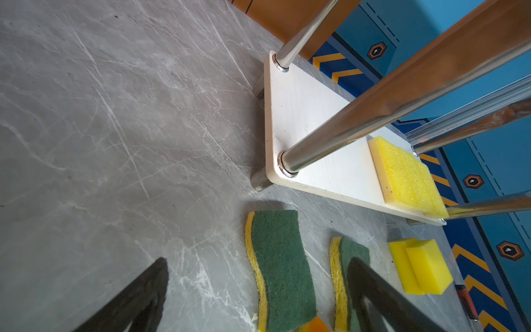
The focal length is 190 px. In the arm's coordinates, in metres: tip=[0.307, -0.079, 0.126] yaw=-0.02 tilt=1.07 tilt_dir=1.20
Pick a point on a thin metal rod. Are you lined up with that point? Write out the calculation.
Thin metal rod: at (441, 73)
Where the gripper would land if it went straight down: (192, 271)
Error right in the image ≈ 0.066 m
Error up in the image ≈ 0.089 m
Image right, in the arm's axes = (cos(yaw), sin(yaw)) = (cos(-0.02), sin(-0.02)) = (1.000, -0.020)
Image up, in the arm's axes = (-sin(yaw), cos(yaw)) = (0.020, 1.000)
Move = error right · image right + error up · image up = 0.066 · (1.000, -0.020) + 0.089 · (0.020, 1.000) = (0.068, 0.088) m
Goal = tip + move = (0.307, -0.079) + (0.068, 0.088) = (0.375, 0.009) m
Length of the move = √(0.068² + 0.088²) = 0.111 m
Lined up (within 0.02 m)? 0.111 ≥ 0.02, so no
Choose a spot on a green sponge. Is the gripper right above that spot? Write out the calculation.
Green sponge: at (273, 242)
Where the gripper would land if it went straight down: (192, 271)
Error right in the image ≈ 0.080 m
Error up in the image ≈ 0.026 m
Image right, in the arm's axes = (cos(yaw), sin(yaw)) = (cos(-0.02), sin(-0.02)) = (1.000, -0.020)
Image up, in the arm's axes = (-sin(yaw), cos(yaw)) = (0.020, 1.000)
Move = error right · image right + error up · image up = 0.080 · (1.000, -0.020) + 0.026 · (0.020, 1.000) = (0.081, 0.024) m
Goal = tip + move = (0.307, -0.079) + (0.081, 0.024) = (0.388, -0.055) m
Length of the move = √(0.081² + 0.024²) = 0.084 m
Lined up (within 0.02 m)? 0.084 ≥ 0.02, so no
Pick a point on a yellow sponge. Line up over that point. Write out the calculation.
Yellow sponge: at (430, 267)
Where the gripper would land if it went straight down: (192, 271)
Error right in the image ≈ 0.393 m
Error up in the image ≈ 0.003 m
Image right, in the arm's axes = (cos(yaw), sin(yaw)) = (cos(-0.02), sin(-0.02)) = (1.000, -0.020)
Image up, in the arm's axes = (-sin(yaw), cos(yaw)) = (0.020, 1.000)
Move = error right · image right + error up · image up = 0.393 · (1.000, -0.020) + 0.003 · (0.020, 1.000) = (0.393, -0.005) m
Goal = tip + move = (0.307, -0.079) + (0.393, -0.005) = (0.700, -0.084) m
Length of the move = √(0.393² + (-0.005)²) = 0.393 m
Lined up to begin with (within 0.02 m)? 0.393 ≥ 0.02, so no
